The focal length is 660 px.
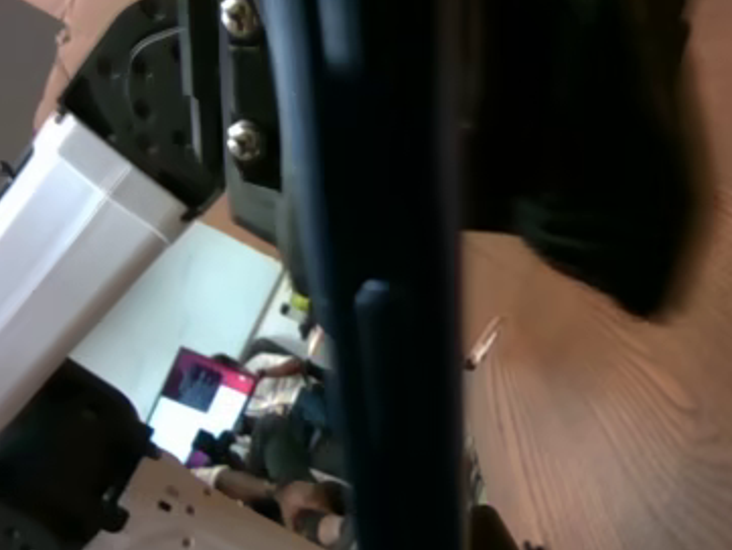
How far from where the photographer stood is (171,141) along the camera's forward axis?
231 mm

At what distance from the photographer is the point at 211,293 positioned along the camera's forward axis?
382.8cm

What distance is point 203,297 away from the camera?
3.83 m

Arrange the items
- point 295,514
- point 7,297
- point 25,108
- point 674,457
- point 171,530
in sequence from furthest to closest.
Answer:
1. point 25,108
2. point 295,514
3. point 674,457
4. point 171,530
5. point 7,297

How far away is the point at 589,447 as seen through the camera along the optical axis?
58.4cm

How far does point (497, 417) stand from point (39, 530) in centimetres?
57.8

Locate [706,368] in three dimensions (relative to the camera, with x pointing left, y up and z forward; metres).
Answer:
(-0.265, -0.072, 0.477)

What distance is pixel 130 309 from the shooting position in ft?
12.42

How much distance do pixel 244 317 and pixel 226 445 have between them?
1.51m

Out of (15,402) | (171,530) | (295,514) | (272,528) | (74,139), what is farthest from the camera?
(295,514)

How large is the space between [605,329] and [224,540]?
436mm

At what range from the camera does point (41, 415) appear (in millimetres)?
348

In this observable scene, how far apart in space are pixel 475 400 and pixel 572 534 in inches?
14.23

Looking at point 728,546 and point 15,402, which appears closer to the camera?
point 15,402

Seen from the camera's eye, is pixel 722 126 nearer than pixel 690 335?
No

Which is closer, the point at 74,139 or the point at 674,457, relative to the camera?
the point at 74,139

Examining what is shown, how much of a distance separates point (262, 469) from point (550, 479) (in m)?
1.47

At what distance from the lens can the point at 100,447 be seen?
35.7 cm

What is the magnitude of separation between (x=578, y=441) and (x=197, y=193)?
0.49 metres

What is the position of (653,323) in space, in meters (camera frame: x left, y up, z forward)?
(-0.264, -0.045, 0.572)

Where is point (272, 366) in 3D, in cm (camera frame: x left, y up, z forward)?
(49.4, -50.4, 367.6)

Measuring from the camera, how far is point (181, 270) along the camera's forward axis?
3.80 m

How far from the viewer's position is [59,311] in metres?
0.29
